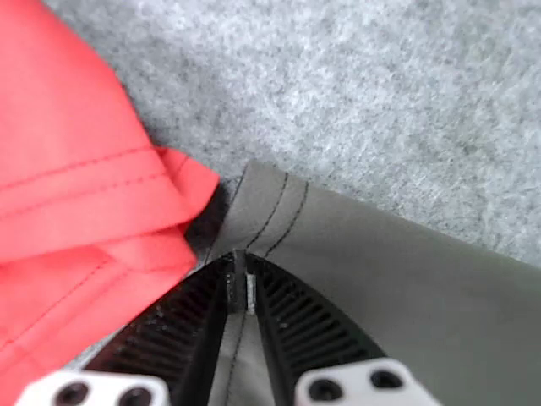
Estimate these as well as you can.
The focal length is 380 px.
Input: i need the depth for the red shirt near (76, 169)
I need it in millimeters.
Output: Roughly 83 mm from the viewpoint.
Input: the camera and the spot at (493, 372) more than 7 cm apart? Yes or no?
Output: Yes
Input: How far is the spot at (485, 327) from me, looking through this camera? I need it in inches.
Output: It's about 5 in away.
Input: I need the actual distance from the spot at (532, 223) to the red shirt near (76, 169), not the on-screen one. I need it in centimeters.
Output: roughly 13 cm
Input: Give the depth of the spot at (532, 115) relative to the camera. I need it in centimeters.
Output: About 11 cm from the camera.
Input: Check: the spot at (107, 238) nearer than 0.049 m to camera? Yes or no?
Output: No
